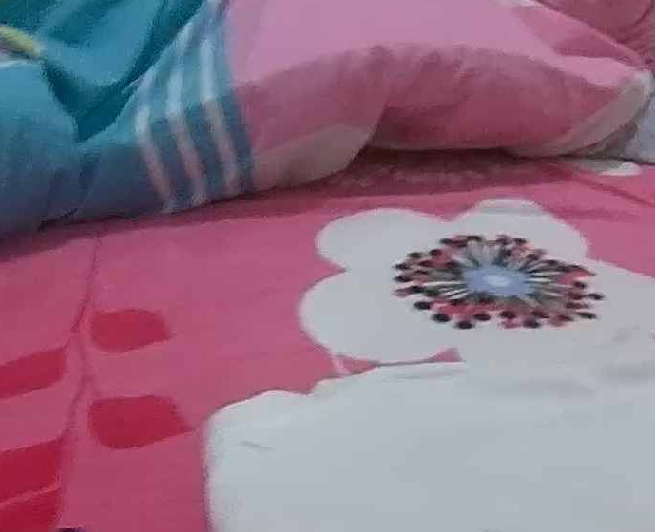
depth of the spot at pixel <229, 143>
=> 498 mm
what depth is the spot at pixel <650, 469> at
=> 229 mm
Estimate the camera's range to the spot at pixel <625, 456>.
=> 236 mm
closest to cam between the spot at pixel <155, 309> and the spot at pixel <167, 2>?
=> The spot at pixel <155, 309>
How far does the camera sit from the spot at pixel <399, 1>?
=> 569 mm
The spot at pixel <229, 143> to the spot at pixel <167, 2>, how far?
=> 162 mm
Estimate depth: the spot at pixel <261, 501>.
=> 225 mm
